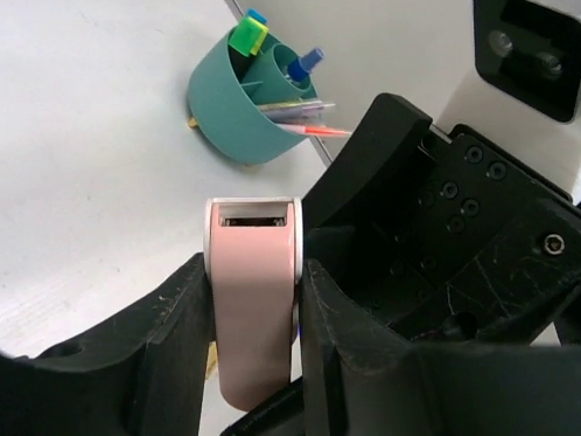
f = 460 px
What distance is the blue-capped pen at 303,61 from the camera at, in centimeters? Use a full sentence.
The blue-capped pen at 303,61 has a depth from the camera of 48.5 cm.
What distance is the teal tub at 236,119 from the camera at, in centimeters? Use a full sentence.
The teal tub at 236,119 has a depth from the camera of 47.9 cm.
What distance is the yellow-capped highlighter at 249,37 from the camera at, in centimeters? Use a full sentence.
The yellow-capped highlighter at 249,37 has a depth from the camera of 47.0 cm.
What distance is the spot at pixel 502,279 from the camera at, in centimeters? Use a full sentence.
The spot at pixel 502,279 has a depth from the camera of 13.3 cm.
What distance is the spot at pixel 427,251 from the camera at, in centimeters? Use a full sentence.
The spot at pixel 427,251 has a depth from the camera of 16.9 cm.
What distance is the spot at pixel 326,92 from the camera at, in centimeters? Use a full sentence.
The spot at pixel 326,92 has a depth from the camera of 79.1 cm.
